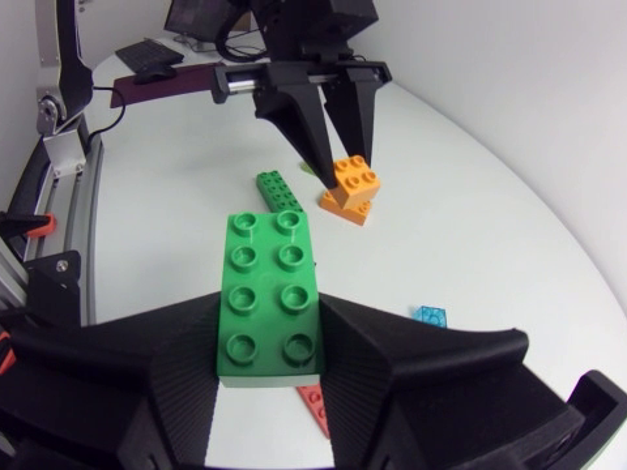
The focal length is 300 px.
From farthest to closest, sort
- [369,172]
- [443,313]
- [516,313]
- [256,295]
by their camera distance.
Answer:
[516,313], [443,313], [369,172], [256,295]

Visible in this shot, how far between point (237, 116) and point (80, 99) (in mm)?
320

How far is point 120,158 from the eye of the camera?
1.327ft

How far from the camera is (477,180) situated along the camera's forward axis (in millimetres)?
547

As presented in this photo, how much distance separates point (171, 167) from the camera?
40.7cm

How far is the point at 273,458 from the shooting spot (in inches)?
7.52

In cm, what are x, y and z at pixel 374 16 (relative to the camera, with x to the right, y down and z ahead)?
(4.6, -14.3, 15.6)

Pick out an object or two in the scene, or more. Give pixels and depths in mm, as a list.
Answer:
- green brick (271, 297): 98 mm
- orange brick (352, 184): 207 mm

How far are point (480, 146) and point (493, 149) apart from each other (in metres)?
0.049

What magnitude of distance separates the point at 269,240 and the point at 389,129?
0.589 metres

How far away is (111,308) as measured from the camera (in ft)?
0.801

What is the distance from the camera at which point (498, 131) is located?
0.650m

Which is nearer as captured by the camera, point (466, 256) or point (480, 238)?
point (466, 256)

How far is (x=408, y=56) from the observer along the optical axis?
0.822 m

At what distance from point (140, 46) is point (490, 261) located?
1.345 metres

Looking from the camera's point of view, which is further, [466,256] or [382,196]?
[382,196]

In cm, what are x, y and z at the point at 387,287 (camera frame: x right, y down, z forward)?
(8.5, 6.0, 33.0)

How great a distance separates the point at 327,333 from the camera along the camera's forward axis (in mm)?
88
